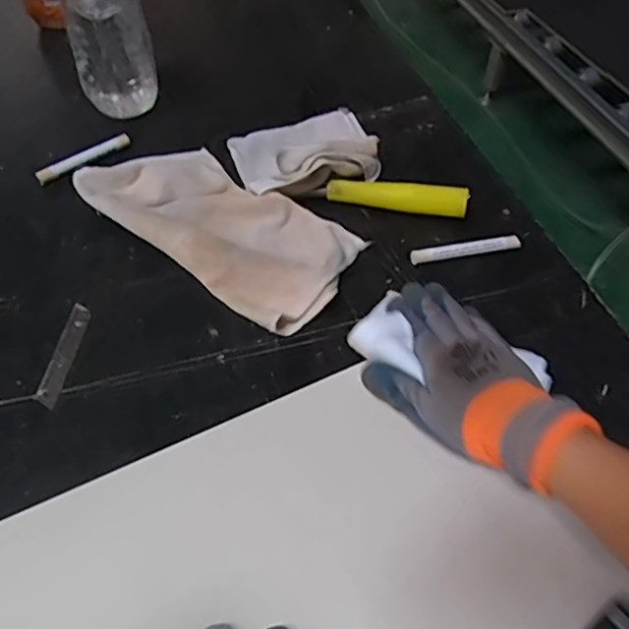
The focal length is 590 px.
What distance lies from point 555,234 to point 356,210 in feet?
4.544

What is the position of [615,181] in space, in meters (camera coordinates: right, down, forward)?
(1.034, -0.457, 2.025)

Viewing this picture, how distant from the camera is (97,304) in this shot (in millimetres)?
526

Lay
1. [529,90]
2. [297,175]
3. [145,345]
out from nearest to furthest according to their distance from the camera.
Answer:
[145,345], [297,175], [529,90]

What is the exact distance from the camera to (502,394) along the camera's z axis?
15.40 inches

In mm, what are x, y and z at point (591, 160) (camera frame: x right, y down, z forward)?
(955, -531, 2037)

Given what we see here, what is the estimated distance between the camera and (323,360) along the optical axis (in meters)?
0.493

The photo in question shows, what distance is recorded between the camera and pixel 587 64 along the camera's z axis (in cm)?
178.4

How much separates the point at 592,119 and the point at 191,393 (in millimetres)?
1619

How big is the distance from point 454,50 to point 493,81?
0.204 metres

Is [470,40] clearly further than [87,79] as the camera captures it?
Yes

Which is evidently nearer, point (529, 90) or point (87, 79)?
point (87, 79)

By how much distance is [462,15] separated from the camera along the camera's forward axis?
7.048 ft

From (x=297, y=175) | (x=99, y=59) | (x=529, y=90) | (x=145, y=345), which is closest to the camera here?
(x=145, y=345)

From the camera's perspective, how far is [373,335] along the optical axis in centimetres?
44.5

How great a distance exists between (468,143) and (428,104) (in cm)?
9.8

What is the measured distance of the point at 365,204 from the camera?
1.995 ft

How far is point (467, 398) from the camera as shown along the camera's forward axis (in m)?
0.398

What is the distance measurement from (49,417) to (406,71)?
623 millimetres

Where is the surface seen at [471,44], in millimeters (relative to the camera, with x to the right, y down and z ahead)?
(570, -981, 2145)

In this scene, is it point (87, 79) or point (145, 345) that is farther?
point (87, 79)

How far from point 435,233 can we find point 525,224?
0.096m

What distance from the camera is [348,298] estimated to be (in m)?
0.542
